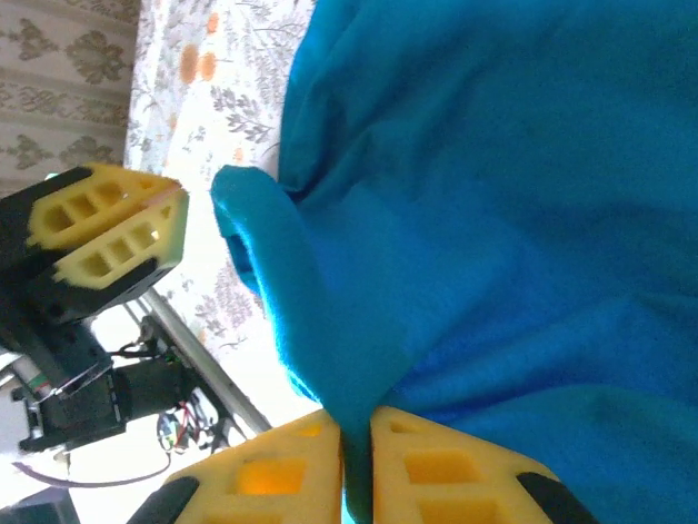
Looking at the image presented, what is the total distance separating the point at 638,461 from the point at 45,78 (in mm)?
713

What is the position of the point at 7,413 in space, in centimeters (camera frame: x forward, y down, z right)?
(37.3, 13.1, -29.6)

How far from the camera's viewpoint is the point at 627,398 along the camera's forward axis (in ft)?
0.558

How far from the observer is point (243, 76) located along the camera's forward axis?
388 millimetres

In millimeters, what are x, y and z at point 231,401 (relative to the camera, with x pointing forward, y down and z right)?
(441, 141, -119)

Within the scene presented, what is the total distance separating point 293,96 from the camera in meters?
0.324

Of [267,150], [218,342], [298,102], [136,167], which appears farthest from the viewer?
[136,167]

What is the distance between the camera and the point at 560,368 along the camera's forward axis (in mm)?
174

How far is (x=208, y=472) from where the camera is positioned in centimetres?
6.5

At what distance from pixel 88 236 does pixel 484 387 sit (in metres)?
0.180

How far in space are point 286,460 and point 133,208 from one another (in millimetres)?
160

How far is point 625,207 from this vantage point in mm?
180

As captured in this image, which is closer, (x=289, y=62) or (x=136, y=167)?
(x=289, y=62)

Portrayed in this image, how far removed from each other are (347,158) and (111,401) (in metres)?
0.338

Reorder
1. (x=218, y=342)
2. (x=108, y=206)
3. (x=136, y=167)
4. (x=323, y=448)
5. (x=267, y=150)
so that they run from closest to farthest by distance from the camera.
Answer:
(x=323, y=448) < (x=108, y=206) < (x=267, y=150) < (x=218, y=342) < (x=136, y=167)

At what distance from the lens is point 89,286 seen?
18.1 centimetres

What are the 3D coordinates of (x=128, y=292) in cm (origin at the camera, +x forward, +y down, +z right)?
(19.2, 1.3, -9.8)

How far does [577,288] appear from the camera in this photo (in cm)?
18.9

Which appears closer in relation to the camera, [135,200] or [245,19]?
[135,200]

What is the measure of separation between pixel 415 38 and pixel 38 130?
0.572m

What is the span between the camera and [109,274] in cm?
18.4

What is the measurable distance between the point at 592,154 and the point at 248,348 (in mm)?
328
